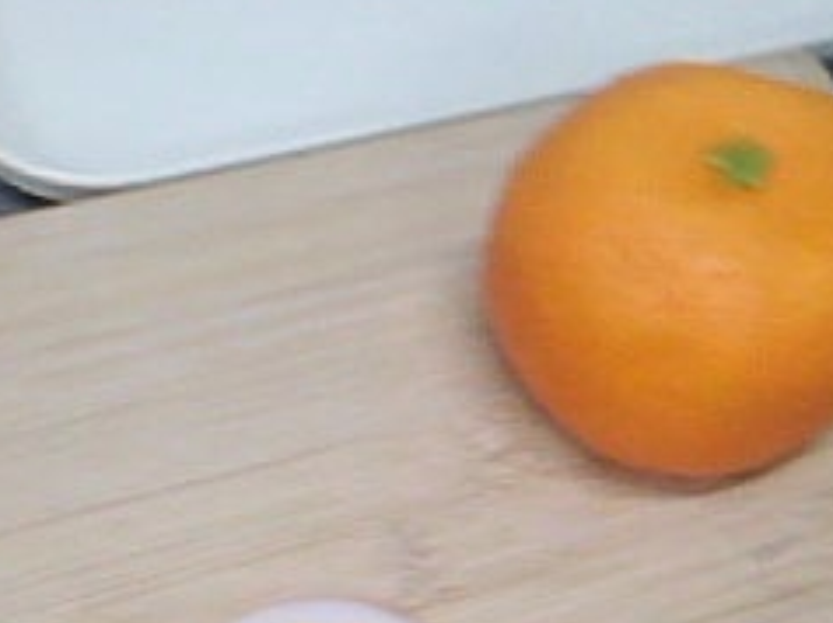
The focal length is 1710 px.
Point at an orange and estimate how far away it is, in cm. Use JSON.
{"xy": [705, 236], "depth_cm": 28.0}
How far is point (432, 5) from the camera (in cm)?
39.8
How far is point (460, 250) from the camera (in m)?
0.344
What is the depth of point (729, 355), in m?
0.279
